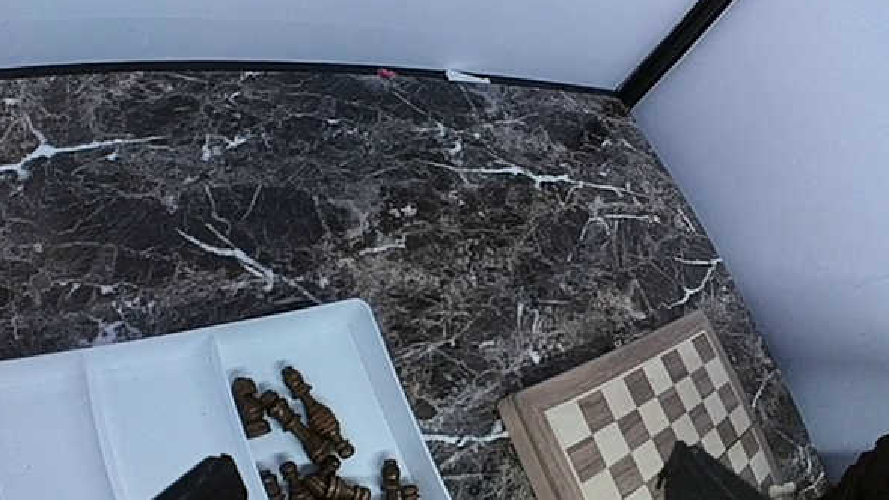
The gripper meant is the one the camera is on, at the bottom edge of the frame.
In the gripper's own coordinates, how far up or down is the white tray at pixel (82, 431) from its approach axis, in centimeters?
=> down 12.1
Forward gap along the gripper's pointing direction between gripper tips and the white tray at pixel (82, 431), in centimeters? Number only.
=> 9.6
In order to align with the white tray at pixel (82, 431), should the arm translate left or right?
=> left
